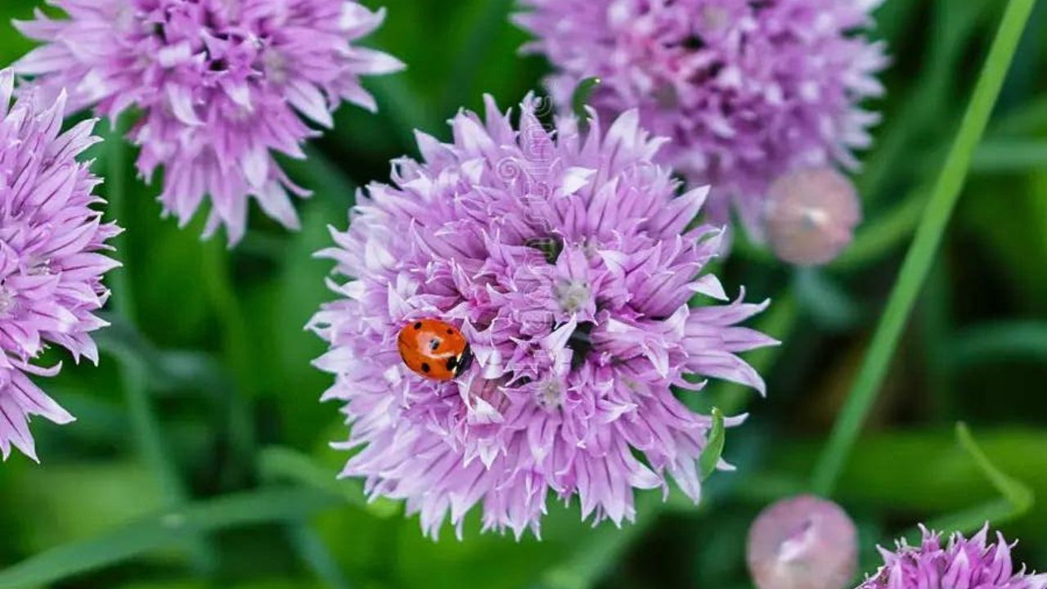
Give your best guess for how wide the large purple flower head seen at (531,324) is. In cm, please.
4.1 cm.

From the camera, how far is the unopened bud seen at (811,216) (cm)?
20.6 cm.

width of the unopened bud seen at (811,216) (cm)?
1.0 cm.

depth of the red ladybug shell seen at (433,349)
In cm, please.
17.3 cm.

